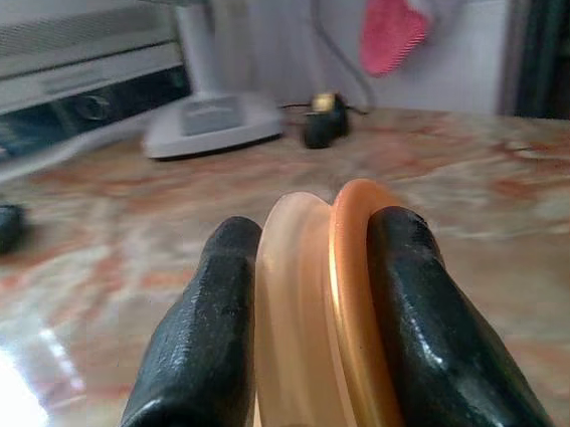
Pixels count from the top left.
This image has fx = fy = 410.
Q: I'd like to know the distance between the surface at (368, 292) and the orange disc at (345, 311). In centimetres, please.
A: Best guess: 0.7 cm.
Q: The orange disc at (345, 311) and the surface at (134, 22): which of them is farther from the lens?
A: That's the surface at (134, 22).
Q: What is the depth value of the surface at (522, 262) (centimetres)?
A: 30.5 cm or so.
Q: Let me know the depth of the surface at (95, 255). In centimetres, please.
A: It's about 40.9 cm away.
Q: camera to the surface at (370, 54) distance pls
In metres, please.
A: The depth is 0.717 m.
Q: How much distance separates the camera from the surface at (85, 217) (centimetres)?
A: Somewhere near 49.5 cm.
